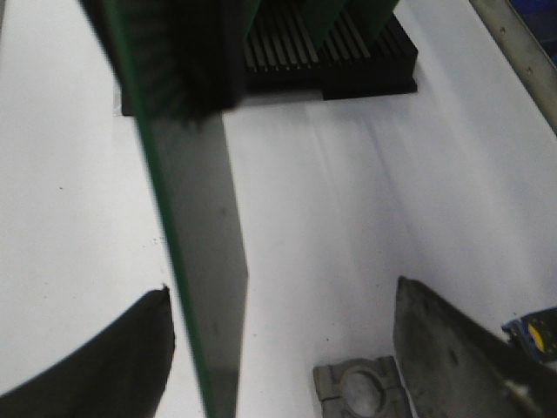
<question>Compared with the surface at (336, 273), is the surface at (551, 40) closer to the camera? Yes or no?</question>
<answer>no</answer>
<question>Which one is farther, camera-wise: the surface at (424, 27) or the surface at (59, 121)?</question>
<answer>the surface at (424, 27)</answer>
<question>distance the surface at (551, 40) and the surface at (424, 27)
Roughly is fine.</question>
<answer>118 mm</answer>
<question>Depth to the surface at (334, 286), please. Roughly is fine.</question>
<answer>304 mm</answer>
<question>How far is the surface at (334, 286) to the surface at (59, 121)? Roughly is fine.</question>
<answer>256 mm</answer>
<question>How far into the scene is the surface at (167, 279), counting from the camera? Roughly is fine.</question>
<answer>296 mm</answer>
